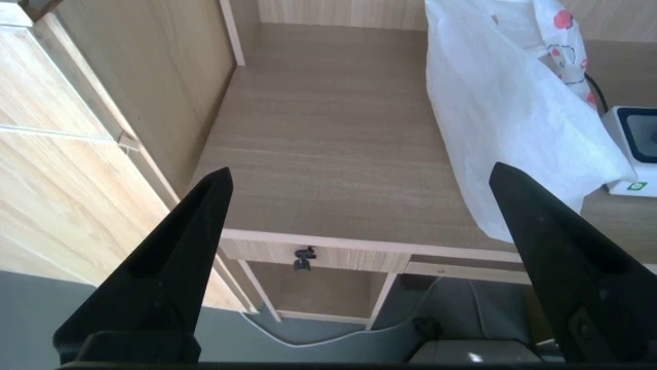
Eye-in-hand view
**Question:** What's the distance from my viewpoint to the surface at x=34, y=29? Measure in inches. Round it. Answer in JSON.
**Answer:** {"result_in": 10}

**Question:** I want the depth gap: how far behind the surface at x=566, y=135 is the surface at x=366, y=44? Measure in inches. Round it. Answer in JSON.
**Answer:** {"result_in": 14}

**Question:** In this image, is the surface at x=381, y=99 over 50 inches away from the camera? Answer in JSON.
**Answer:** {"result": false}

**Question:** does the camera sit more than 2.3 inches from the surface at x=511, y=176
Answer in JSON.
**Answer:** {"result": true}

